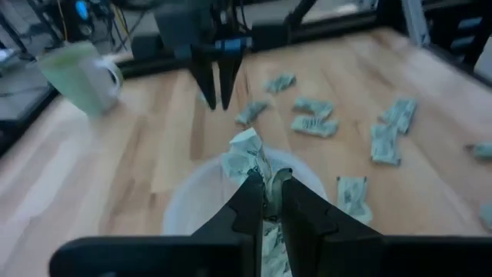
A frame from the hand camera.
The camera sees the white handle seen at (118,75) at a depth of 42.3 centimeters.
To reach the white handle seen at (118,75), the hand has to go left.
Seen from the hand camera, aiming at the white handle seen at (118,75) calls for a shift up.
